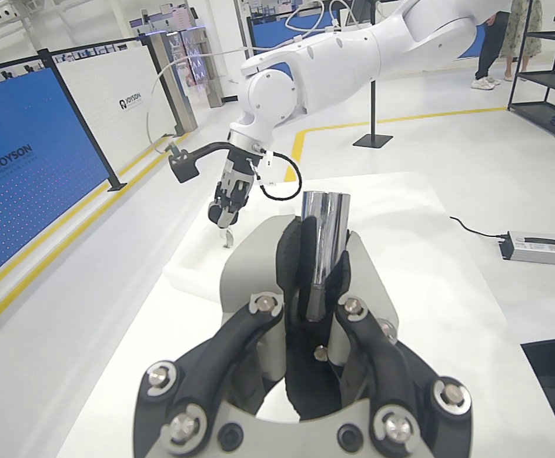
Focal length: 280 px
How far is the surface at (124, 213) from me, looking through this camera? Tell me briefly.
About 91.5 inches.
Is the lock located at (325, 218) or is the key located at (228, 238) the farther one from the camera? Tell me briefly.
The key is more distant.
What's the as-the-crow-flies distance from the surface at (215, 284) to the surface at (124, 213)? Tell me briefly.
Close to 85.5 inches.
Give the depth of the surface at (504, 333) relative to the camera. Tell me briefly.
It's roughly 13.7 inches from the lens.
Are the camera and the surface at (427, 327) separated by more than 8.4 inches? Answer yes or no.
Yes
Is the surface at (216, 174) more than 70 inches from where the picture was taken? Answer yes or no.
Yes
How far from the surface at (518, 47) is the key located at (228, 238)? Tell me briefly.
Best guess: 186.2 inches.
Please tell me the depth of the surface at (84, 61) as seen from the camera. Tell me briefly.
Close to 97.2 inches.
